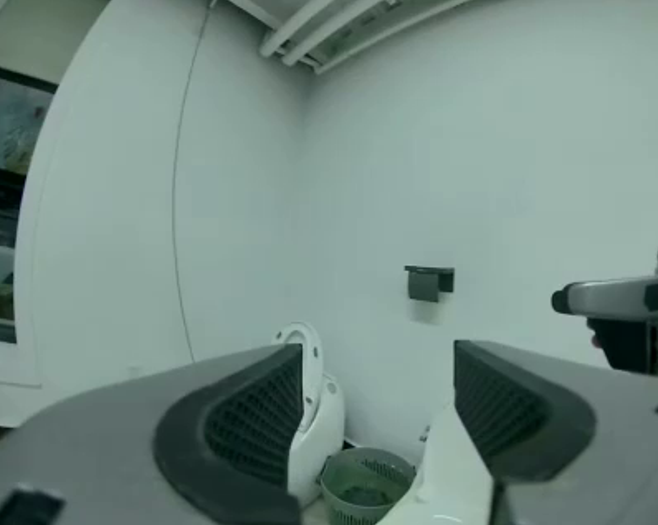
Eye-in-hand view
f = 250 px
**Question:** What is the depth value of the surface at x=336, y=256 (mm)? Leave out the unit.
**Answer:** 1435

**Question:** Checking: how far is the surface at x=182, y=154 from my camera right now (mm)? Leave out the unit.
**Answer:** 1293

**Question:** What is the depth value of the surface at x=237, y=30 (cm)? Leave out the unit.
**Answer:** 132

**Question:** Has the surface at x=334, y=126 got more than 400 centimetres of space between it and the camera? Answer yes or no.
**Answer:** No

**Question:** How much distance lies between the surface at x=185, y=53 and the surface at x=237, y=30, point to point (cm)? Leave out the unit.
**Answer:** 46

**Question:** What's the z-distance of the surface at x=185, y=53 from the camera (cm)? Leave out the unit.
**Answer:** 116

